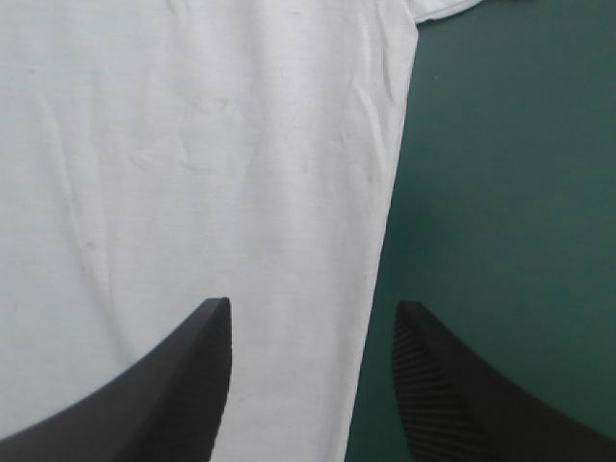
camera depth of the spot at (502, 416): 0.072 meters
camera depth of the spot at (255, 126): 0.241 meters
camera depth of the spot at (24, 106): 0.257 meters
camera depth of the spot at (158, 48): 0.244 meters
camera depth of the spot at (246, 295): 0.250 meters
